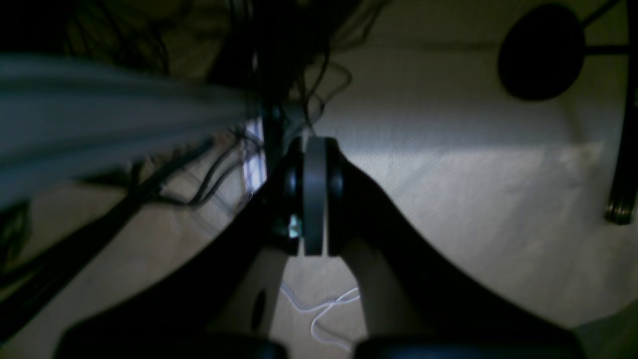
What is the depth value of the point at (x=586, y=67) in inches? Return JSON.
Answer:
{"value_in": 18.8}
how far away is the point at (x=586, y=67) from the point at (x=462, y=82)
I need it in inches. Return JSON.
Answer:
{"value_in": 8.8}
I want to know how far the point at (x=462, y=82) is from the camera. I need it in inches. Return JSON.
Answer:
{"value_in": 19.0}
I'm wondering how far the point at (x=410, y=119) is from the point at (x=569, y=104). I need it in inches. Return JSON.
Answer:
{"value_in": 11.6}
